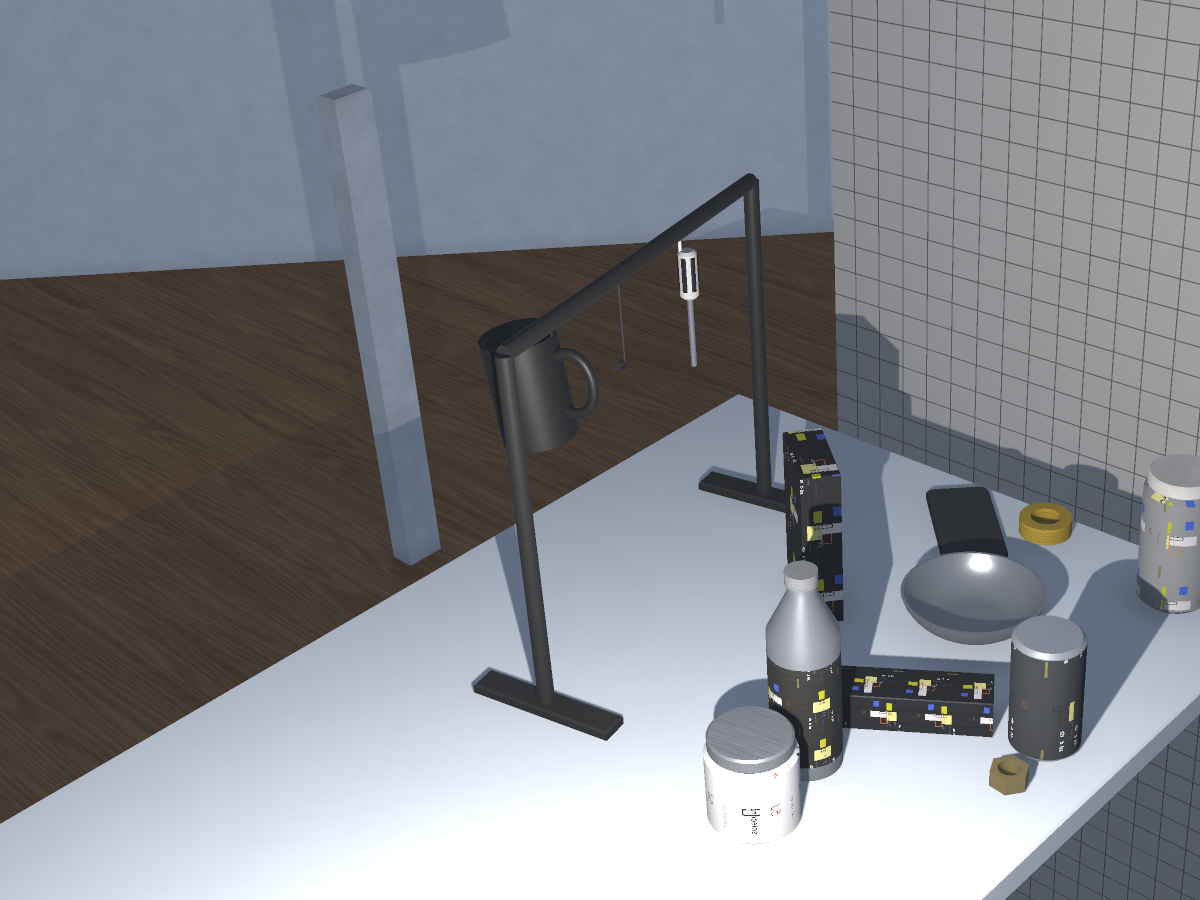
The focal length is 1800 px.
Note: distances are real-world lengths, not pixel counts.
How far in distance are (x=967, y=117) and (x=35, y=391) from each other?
2.927 metres

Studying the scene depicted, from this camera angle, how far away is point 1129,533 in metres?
2.205

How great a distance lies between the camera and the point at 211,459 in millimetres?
4034

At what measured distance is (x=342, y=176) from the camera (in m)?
3.179

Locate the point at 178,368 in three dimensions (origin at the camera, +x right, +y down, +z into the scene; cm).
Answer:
(-104.3, -20.2, 444.8)

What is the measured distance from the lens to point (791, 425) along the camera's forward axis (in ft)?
7.261

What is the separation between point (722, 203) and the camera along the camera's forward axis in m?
1.817

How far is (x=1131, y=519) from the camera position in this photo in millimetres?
2194

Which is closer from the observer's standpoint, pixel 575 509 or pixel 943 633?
pixel 943 633

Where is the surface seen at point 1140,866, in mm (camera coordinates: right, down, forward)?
(730, 562, 2427)

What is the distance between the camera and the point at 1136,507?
218.0cm

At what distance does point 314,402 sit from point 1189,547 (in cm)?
277.0

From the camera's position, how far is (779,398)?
4.058 m

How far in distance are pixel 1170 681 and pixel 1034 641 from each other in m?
0.212

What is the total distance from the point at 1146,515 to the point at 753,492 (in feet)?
1.511

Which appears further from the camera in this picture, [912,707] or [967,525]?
[967,525]
